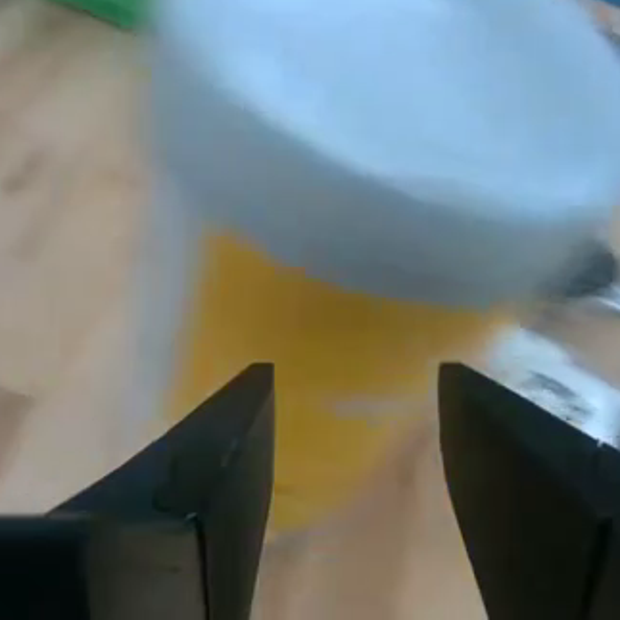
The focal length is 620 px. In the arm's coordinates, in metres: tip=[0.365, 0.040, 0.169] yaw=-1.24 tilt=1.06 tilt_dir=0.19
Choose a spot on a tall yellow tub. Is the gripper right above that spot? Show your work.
Tall yellow tub: pixel (382, 143)
Spot straight below the gripper: (229, 612)
Offset right in the picture ≈ -0.007 m (measured parallel to the ground, though from here the point appears right of the landing spot)
Offset up in the picture ≈ 0.022 m
Picture right, in the arm's axes = (cos(yaw), sin(yaw)) = (cos(-1.24), sin(-1.24)) = (0.325, -0.946)
Picture up, in the arm's axes = (-sin(yaw), cos(yaw)) = (0.946, 0.325)
Move = offset right × picture right + offset up × picture up = -0.007 × (0.325, -0.946) + 0.022 × (0.946, 0.325) = (0.019, 0.014) m
New position = tip + move = (0.365, 0.040) + (0.019, 0.014) = (0.384, 0.054) m
Length of the move = √(0.019² + 0.014²) = 0.024 m
Lined up (within 0.02 m)? 0.024 ≥ 0.02, so no
